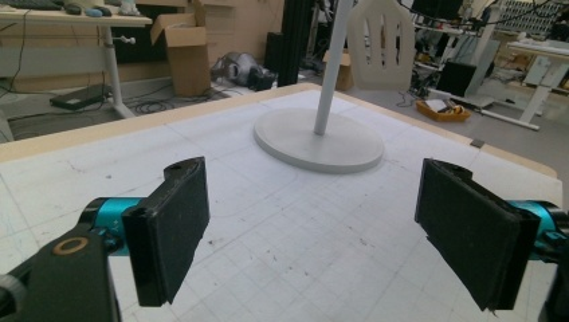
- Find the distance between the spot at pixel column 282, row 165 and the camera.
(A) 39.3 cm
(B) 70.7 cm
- A
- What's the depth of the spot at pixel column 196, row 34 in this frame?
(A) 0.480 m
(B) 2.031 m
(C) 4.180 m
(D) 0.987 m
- B
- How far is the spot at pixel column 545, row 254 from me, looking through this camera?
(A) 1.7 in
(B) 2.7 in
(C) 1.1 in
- B
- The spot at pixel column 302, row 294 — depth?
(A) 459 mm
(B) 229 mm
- B
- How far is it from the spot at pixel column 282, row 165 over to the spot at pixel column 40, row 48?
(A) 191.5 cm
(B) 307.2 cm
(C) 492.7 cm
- A
